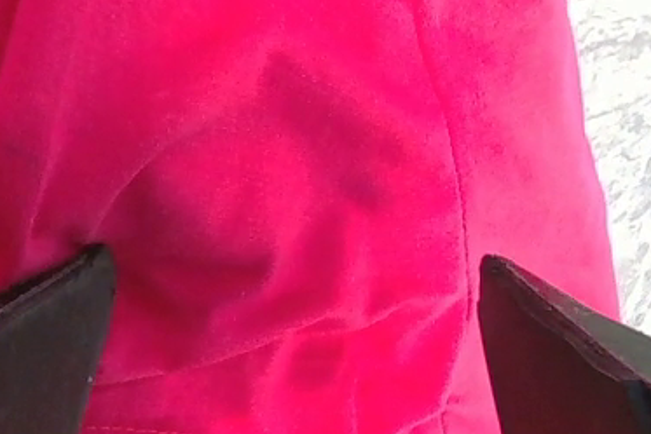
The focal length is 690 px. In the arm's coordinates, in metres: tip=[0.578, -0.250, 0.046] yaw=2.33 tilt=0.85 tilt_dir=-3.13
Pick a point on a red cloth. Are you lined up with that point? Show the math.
Red cloth: pixel (220, 23)
Going straight down, the gripper lands at: (271, 256)
Offset right in the image: about -0.008 m
Offset up in the image: about 0.051 m
Image right, in the arm's axes = (cos(yaw), sin(yaw)) = (cos(2.33), sin(2.33)) = (-0.688, 0.725)
Image up, in the arm's axes = (-sin(yaw), cos(yaw)) = (-0.725, -0.688)
Move = offset right * image right + offset up * image up = -0.008 * (-0.688, 0.725) + 0.051 * (-0.725, -0.688) = (-0.031, -0.041) m
Goal = tip + move = (0.578, -0.250) + (-0.031, -0.041) = (0.547, -0.291) m
Distance to move = sqrt((-0.031)^2 + (-0.041)^2) = 0.051 m
Lined up (within 0.02 m)? 0.051 >= 0.02, so no
